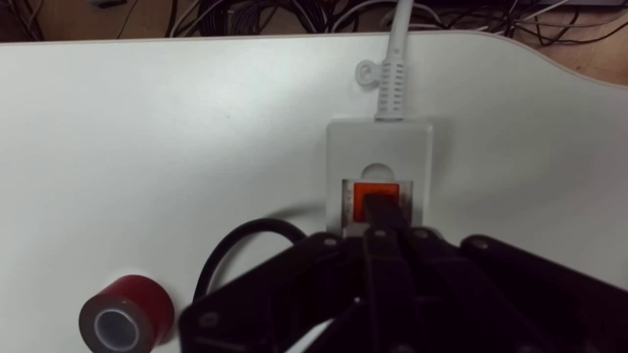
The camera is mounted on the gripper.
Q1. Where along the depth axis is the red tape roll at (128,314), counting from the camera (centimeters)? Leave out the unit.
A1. 22.5

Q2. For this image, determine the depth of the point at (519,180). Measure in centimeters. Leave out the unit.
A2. 19.5

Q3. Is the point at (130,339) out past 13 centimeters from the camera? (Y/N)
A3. Y

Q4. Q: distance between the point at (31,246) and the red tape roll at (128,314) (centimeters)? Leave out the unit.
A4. 9.5

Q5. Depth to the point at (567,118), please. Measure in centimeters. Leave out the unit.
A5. 18.5

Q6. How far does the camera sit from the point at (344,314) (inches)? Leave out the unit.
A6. 3.6

